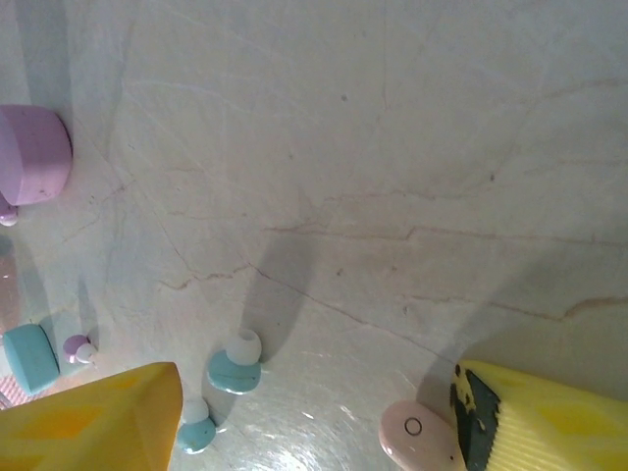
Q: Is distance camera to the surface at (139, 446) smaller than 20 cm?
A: yep
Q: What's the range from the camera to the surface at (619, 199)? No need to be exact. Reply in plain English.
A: The depth is 6 cm.
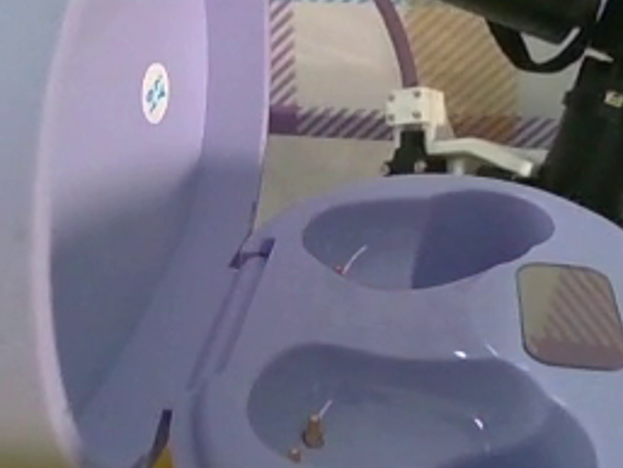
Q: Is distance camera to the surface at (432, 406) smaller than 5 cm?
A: nope
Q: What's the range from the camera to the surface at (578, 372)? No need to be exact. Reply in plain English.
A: The depth is 8 cm.
